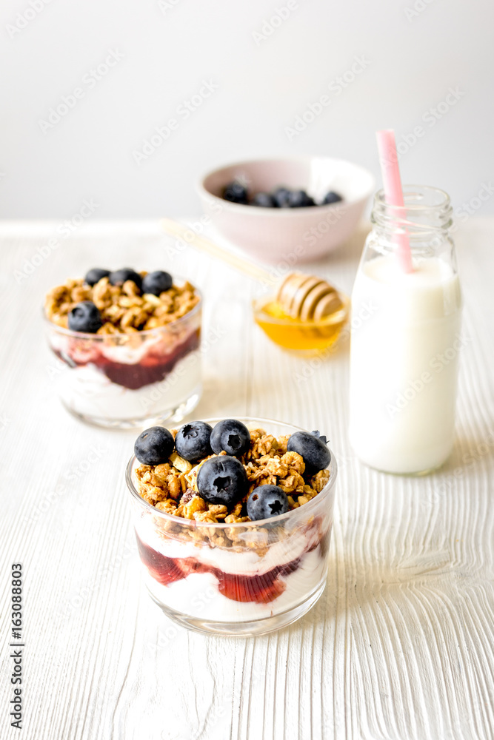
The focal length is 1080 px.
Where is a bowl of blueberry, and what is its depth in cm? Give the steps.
Position in the image: (287, 206)
Endpoints: (203, 207), (366, 203)
Size in the image = √((366 - 203)² + (207 - 203)²) = 163 px
Physical size ≈ 11.6 cm
Distance = focal length · physical size / size in the image = 1080 · 11.6 / 163 = 76.9 cm
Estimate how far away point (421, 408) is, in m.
0.526
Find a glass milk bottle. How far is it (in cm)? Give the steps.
Position in the image: (405, 337)
Endpoints: (398, 472), (414, 186)
Size in the image = √((414 - 398)² + (472 - 186)²) = 286 px
Physical size ≈ 13.8 cm
Distance = focal length · physical size / size in the image = 1080 · 13.8 / 286 = 52.1 cm
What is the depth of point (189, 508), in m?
0.432
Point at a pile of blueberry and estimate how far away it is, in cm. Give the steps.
Position in the image: (229, 466)
Endpoints: (135, 444), (326, 466)
Size in the image = √((326 - 135)² + (466 - 444)²) = 192 px
Physical size ≈ 8.0 cm
Distance = focal length · physical size / size in the image = 1080 · 8.0 / 192 = 45.0 cm
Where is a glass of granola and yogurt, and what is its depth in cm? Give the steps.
Position in the image: (232, 521)
Endpoints: (212, 420), (256, 633)
Size in the image = √((256 - 212)² + (633 - 420)²) = 217 px
Physical size ≈ 8.8 cm
Distance = focal length · physical size / size in the image = 1080 · 8.8 / 217 = 43.8 cm
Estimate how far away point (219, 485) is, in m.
0.429
